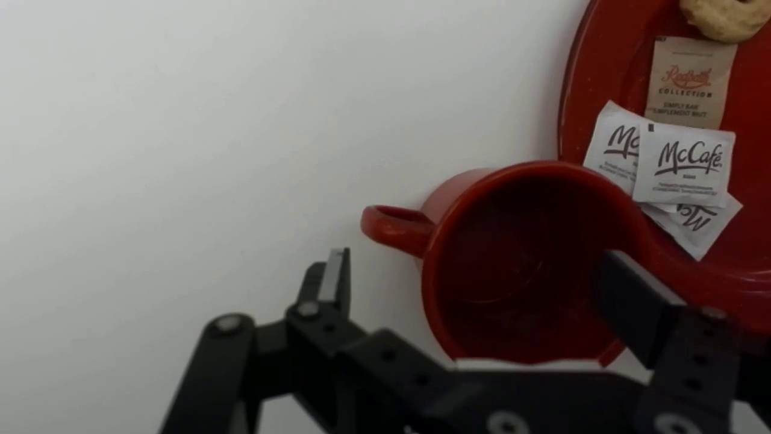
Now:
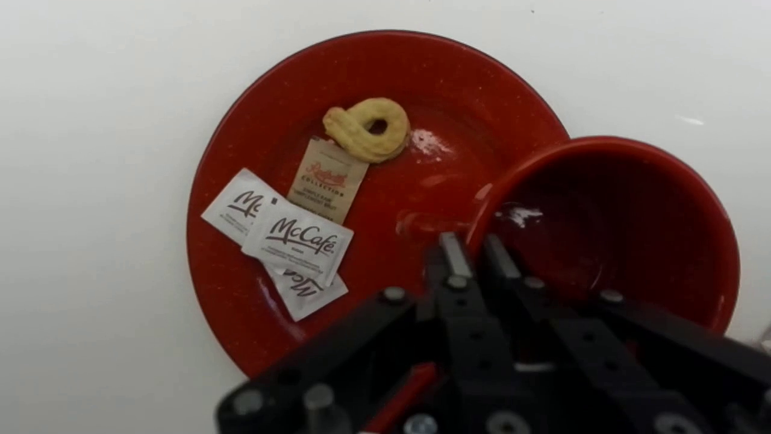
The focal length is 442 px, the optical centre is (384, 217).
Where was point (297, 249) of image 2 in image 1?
[688, 175]
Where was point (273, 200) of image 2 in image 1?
[650, 127]
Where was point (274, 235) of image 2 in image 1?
[663, 168]
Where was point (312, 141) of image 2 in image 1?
[658, 43]
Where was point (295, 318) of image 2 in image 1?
[696, 257]
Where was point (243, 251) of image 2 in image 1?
[634, 198]
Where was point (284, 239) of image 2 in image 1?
[674, 168]
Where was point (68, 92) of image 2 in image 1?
[358, 92]
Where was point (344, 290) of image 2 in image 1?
[739, 206]
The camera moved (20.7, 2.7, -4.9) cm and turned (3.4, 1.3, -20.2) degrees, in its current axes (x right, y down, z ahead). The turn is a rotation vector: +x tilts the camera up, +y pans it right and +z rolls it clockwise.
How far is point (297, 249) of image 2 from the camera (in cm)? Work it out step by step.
Same point in image 1: (688, 175)
Lens distortion: small
With the camera's turn undone = (688, 175) rotated by (-3.4, -1.3, 20.2) degrees = (666, 306)
Parallax in x = 666 - 297 = 369 px
Pixels from centre = 666 - 384 = 282 px
Depth = (focal length · move right - pixels from centre · move ahead) / parallax = (442 · 20.7 - 282 · (-4.9)) / 369 = (9149.4 - (-1381.8)) / 369 = 10531.2 / 369 = 28.5 cm
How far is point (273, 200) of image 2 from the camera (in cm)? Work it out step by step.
Same point in image 1: (650, 127)
Lens distortion: small
With the camera's turn undone = (650, 127) rotated by (-3.4, -1.3, 20.2) degrees = (646, 248)
Parallax in x = 646 - 273 = 373 px
Pixels from centre = 646 - 384 = 262 px
Depth = (focal length · move right - pixels from centre · move ahead) / parallax = (442 · 20.7 - 262 · (-4.9)) / 373 = (9149.4 - (-1283.8)) / 373 = 10433.2 / 373 = 28.0 cm
